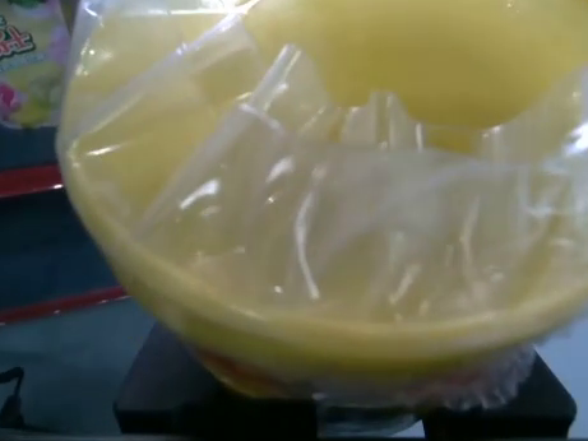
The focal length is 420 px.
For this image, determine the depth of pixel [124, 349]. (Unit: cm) About 97.7 cm
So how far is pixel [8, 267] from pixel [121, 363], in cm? About 33.4 cm
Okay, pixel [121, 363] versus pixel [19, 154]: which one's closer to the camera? Pixel [19, 154]
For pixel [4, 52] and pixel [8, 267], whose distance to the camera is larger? Pixel [8, 267]
